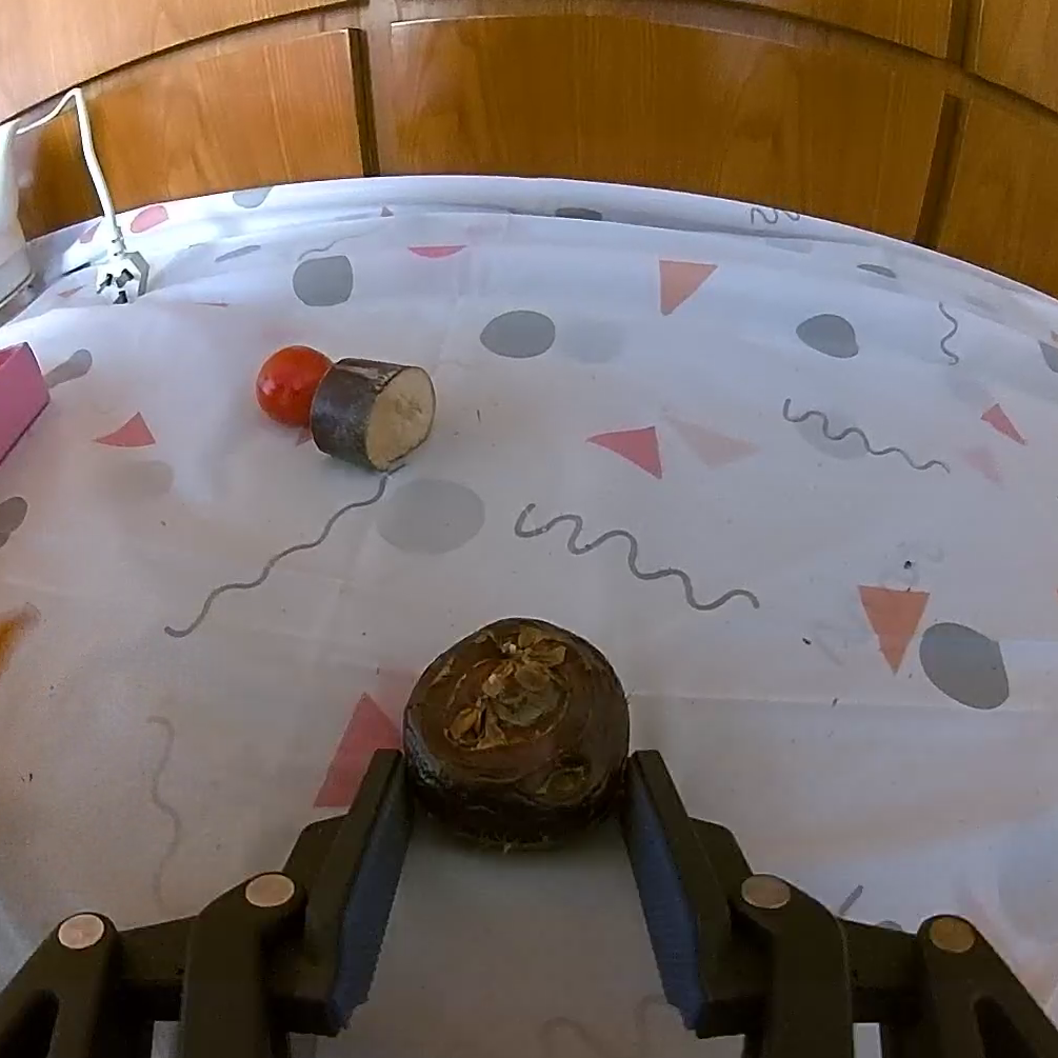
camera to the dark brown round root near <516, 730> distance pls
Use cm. Approx. 10.8 centimetres.
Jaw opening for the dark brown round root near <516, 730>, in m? Approx. 0.040 metres.
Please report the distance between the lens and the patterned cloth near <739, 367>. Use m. Approx. 0.237 metres.
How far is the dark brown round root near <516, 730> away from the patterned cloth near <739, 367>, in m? Approx. 0.194 metres.
